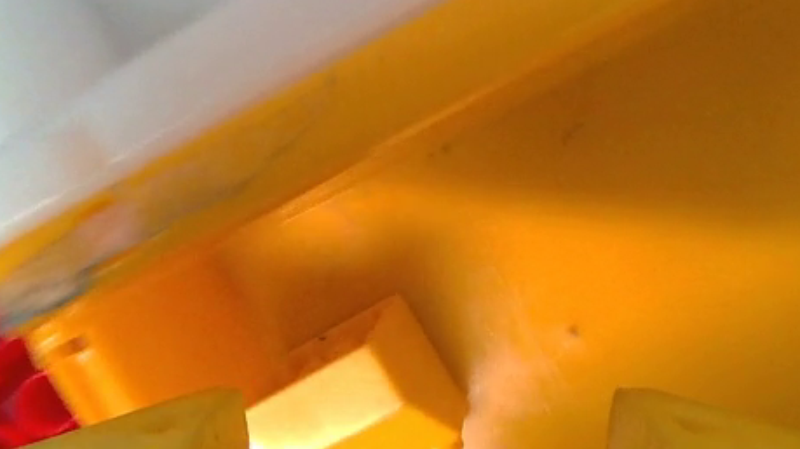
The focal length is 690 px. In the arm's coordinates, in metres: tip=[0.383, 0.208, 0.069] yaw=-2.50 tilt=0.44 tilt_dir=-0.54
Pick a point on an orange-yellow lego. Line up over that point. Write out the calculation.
Orange-yellow lego: pixel (359, 402)
Spot straight below the gripper: (469, 317)
Gap right in the picture ~ -0.016 m
Gap up in the picture ~ -0.008 m
Picture right, in the arm's axes = (cos(yaw), sin(yaw)) = (cos(-2.50), sin(-2.50)) = (-0.801, -0.598)
Picture up, in the arm's axes = (-sin(yaw), cos(yaw)) = (0.598, -0.801)
Move = gap right * picture right + gap up * picture up = -0.016 * (-0.801, -0.598) + (-0.008) * (0.598, -0.801) = (0.008, 0.016) m
Goal = tip + move = (0.383, 0.208) + (0.008, 0.016) = (0.391, 0.224) m
Distance to move = sqrt(0.008**2 + 0.016**2) = 0.018 m
Lined up already (within 0.02 m)? 0.018 < 0.02, so yes
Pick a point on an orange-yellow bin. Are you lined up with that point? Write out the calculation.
Orange-yellow bin: pixel (703, 173)
Spot straight below the gripper: (469, 317)
Gap right in the picture ~ 0.048 m
Gap up in the picture ~ 0.032 m
Picture right, in the arm's axes = (cos(yaw), sin(yaw)) = (cos(-2.50), sin(-2.50)) = (-0.801, -0.598)
Picture up, in the arm's axes = (-sin(yaw), cos(yaw)) = (0.598, -0.801)
Move = gap right * picture right + gap up * picture up = 0.048 * (-0.801, -0.598) + 0.032 * (0.598, -0.801) = (-0.019, -0.054) m
Goal = tip + move = (0.383, 0.208) + (-0.019, -0.054) = (0.364, 0.154) m
Distance to move = sqrt((-0.019)**2 + (-0.054)**2) = 0.057 m
Lined up (within 0.02 m)? 0.057 >= 0.02, so no
